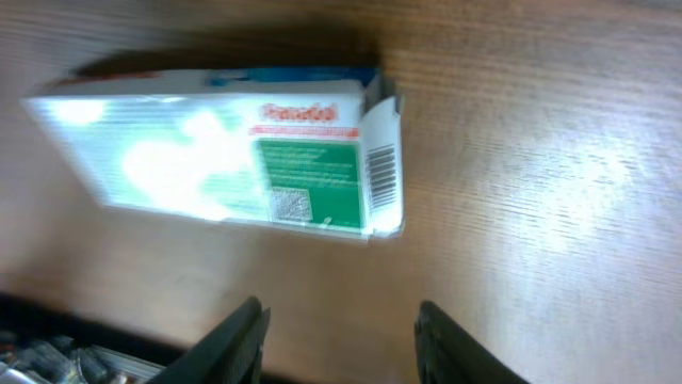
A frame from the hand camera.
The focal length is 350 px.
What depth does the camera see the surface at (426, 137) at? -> 11.3 centimeters
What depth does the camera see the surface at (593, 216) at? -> 11.5 centimeters
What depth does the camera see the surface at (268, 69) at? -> 10.0 centimeters
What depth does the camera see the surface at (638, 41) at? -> 8.2 centimeters
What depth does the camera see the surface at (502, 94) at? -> 9.8 centimeters
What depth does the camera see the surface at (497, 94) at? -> 9.8 centimeters
